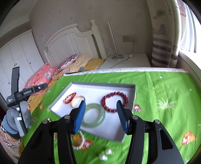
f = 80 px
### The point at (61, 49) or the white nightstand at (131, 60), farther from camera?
The point at (61, 49).

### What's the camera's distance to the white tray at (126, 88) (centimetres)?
24.3 centimetres.

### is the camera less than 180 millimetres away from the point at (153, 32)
No.

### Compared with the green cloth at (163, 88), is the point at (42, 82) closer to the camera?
No.

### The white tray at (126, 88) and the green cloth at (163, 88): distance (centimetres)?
13.5 centimetres.

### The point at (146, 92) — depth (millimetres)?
221 millimetres.

